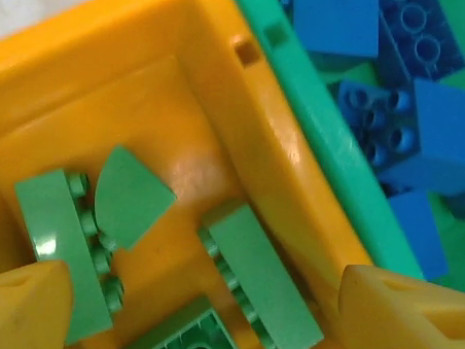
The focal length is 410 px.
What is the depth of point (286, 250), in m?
0.173
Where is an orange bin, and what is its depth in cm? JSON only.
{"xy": [153, 68], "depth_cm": 19.1}
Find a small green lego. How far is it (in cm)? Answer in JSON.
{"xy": [62, 228], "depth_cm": 15.4}
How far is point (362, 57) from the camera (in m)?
0.174
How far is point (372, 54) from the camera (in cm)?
17.3
